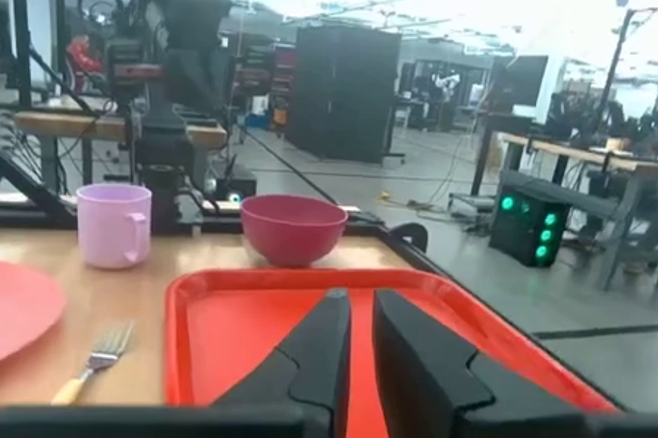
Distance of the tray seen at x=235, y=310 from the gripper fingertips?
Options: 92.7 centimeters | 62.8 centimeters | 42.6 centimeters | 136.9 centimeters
42.6 centimeters
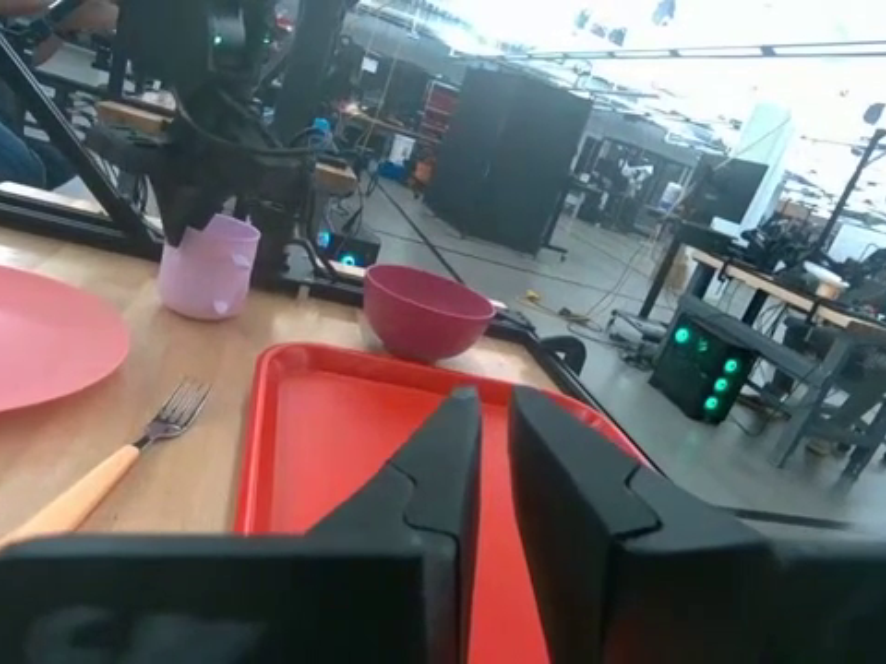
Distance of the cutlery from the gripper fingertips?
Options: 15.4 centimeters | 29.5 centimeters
29.5 centimeters
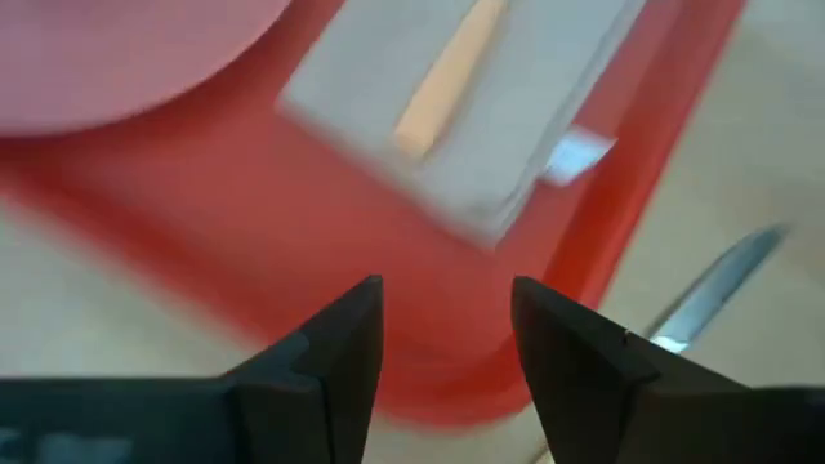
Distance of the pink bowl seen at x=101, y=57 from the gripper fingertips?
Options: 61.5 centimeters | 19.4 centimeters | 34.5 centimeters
19.4 centimeters
